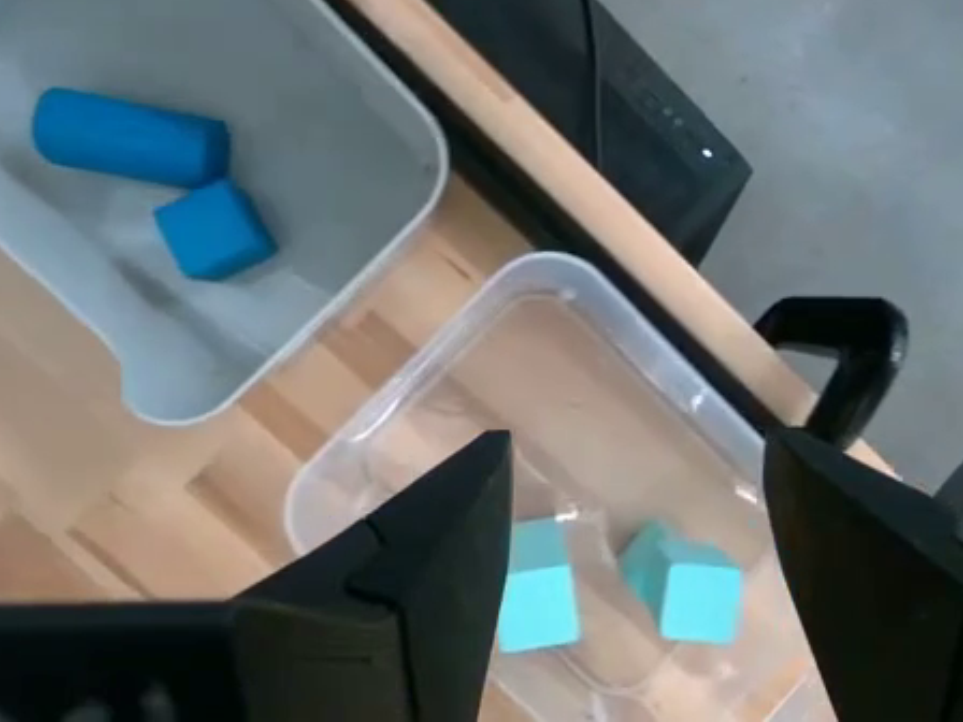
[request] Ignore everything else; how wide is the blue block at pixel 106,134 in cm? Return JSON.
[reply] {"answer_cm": 2.9}
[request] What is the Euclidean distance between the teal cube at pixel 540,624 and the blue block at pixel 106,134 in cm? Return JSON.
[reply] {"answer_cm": 25.2}
